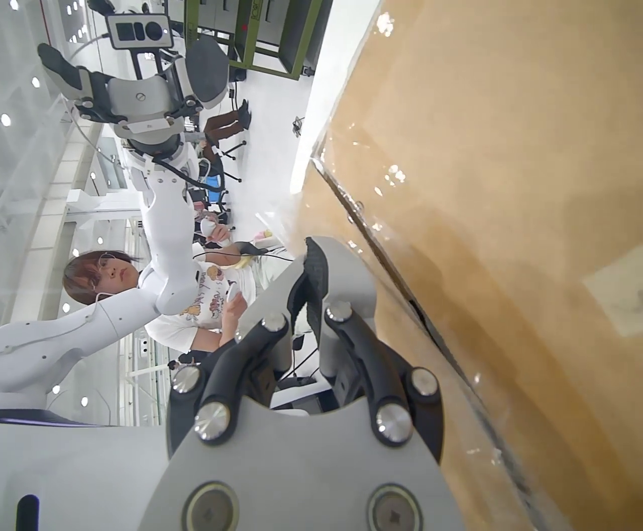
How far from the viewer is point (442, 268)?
0.334 feet

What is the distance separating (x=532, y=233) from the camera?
7.2 centimetres

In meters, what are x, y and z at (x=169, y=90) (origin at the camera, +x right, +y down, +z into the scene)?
(-0.141, -0.165, 0.232)

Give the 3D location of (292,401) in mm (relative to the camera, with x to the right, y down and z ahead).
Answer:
(-44, 344, 554)

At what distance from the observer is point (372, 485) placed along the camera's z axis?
0.05 metres

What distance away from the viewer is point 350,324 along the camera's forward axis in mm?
79

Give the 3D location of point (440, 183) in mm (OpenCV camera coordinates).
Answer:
(54, -30, 98)

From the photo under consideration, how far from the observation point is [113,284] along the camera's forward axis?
0.73m

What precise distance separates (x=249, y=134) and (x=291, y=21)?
5.414 feet

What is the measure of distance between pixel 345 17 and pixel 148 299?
2.091ft

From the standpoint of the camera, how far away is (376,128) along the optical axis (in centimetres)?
12.6

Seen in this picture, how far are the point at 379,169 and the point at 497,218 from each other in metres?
0.07

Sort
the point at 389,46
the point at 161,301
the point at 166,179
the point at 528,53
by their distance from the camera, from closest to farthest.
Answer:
1. the point at 528,53
2. the point at 389,46
3. the point at 166,179
4. the point at 161,301

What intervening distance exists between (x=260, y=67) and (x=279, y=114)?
73.5cm

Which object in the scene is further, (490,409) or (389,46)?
(389,46)

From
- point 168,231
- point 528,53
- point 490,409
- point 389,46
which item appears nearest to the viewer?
point 528,53

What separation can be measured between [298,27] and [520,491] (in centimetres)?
187.4

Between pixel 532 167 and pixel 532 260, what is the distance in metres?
0.03

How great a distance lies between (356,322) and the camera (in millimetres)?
80

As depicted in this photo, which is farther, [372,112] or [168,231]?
[168,231]

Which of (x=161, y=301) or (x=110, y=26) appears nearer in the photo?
(x=110, y=26)

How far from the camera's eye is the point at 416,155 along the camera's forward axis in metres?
0.11

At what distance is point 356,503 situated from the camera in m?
0.04
